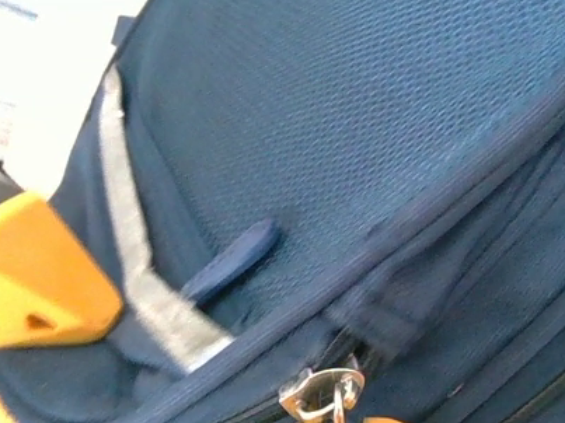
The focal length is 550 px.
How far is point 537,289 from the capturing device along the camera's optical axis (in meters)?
0.091

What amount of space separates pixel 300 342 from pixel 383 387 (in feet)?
0.071

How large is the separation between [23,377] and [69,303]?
0.018 metres

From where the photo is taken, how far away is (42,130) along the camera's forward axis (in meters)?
0.569

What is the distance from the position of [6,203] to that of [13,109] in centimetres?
61.8

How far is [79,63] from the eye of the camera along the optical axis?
0.524 m

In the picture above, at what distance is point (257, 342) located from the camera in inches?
3.61

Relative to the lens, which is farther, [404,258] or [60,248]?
[60,248]

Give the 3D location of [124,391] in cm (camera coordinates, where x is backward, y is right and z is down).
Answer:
(-12.5, -3.5, 4.0)

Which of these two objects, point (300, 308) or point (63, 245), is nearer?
point (300, 308)

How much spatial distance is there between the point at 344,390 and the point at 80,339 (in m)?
0.074

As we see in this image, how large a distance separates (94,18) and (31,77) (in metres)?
0.140

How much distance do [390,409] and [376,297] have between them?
0.028 meters

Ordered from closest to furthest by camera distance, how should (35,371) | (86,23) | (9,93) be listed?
(35,371)
(86,23)
(9,93)

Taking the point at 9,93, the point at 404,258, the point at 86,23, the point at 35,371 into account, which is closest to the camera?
the point at 404,258

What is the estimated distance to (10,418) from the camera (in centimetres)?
12.3

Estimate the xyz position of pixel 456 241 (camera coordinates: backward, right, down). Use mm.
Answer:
(-89, 29, 5)

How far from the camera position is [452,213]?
0.282 feet

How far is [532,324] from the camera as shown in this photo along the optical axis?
0.092 meters

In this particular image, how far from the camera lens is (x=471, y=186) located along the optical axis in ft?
0.281

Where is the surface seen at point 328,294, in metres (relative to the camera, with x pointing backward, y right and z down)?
(-0.087, 0.007, 0.013)

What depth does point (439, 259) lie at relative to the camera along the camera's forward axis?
89mm
